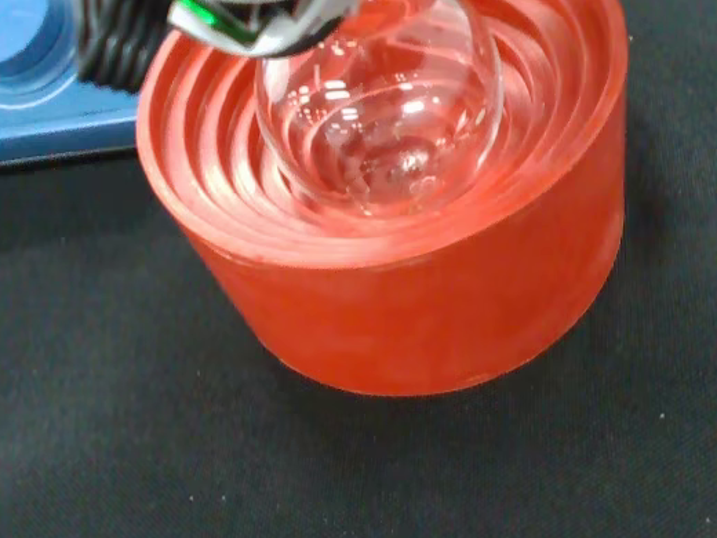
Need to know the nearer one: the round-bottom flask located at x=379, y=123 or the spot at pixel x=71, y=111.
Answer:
The round-bottom flask located at x=379, y=123
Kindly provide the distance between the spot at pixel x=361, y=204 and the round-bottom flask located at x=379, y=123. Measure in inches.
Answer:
About 0.6in
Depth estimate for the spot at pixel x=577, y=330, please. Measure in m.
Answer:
About 0.171m
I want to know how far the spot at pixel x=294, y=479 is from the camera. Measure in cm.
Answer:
About 16.8cm
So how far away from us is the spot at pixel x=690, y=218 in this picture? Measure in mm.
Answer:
About 179mm
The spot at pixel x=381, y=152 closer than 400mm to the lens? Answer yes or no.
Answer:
Yes
